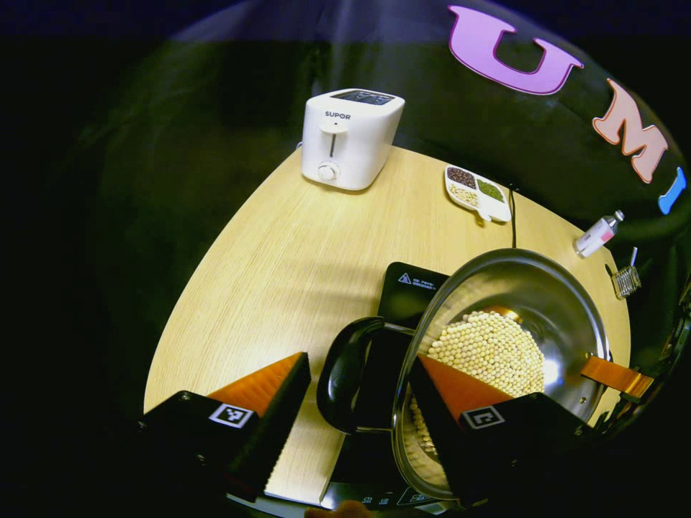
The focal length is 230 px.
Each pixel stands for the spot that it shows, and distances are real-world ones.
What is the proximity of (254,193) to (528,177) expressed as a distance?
66.7cm

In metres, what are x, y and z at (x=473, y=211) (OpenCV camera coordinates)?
(0.247, -0.108, 0.390)

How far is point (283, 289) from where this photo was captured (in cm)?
23.7

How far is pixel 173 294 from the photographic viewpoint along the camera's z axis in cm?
28.5

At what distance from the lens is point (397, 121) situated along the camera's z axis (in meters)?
0.35

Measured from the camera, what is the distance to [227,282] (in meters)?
0.23

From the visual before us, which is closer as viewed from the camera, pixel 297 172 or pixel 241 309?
pixel 241 309

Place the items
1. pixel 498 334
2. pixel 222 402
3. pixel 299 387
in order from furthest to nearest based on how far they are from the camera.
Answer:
pixel 498 334
pixel 299 387
pixel 222 402

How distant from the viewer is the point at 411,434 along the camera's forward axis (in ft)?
0.38

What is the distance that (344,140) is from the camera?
263 millimetres

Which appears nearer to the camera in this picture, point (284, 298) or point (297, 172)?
point (284, 298)

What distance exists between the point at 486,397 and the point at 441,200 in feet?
1.29

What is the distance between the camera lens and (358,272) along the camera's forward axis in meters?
0.27

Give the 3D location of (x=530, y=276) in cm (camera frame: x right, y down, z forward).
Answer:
(16.4, 1.7, 15.6)

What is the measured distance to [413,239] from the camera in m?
0.32

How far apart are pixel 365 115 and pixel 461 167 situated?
0.42m

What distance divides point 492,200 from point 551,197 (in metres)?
0.32

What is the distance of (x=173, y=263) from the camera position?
0.28 meters

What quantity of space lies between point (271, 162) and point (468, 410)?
0.52 meters

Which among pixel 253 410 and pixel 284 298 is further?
pixel 284 298

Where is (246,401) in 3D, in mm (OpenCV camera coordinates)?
(-45, 71, 76)

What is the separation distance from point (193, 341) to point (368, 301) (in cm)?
19.6

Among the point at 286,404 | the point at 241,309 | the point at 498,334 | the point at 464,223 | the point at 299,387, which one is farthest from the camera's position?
the point at 464,223
